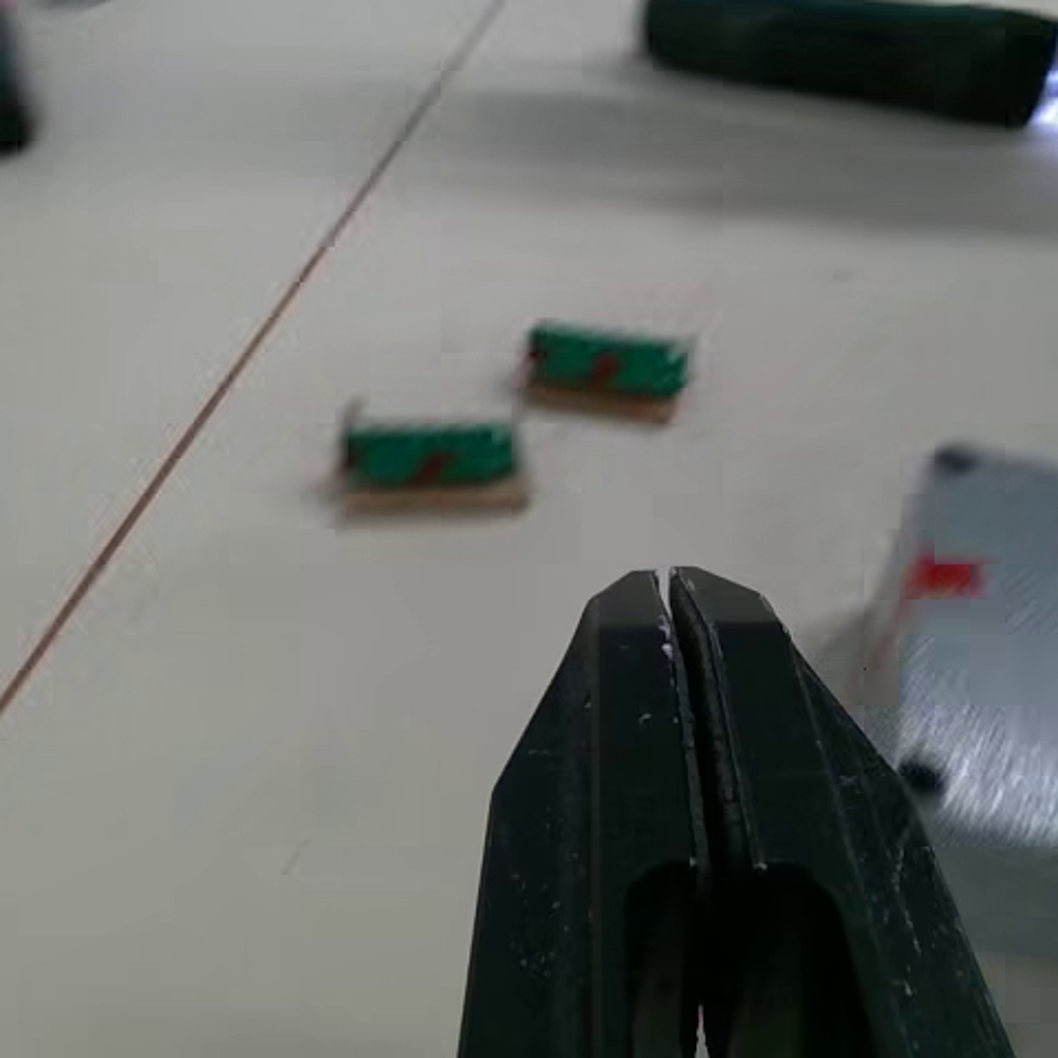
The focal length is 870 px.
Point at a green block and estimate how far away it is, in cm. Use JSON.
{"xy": [578, 358], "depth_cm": 24.7}
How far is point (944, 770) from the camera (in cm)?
12.4
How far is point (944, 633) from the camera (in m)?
0.140
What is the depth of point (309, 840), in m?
0.176
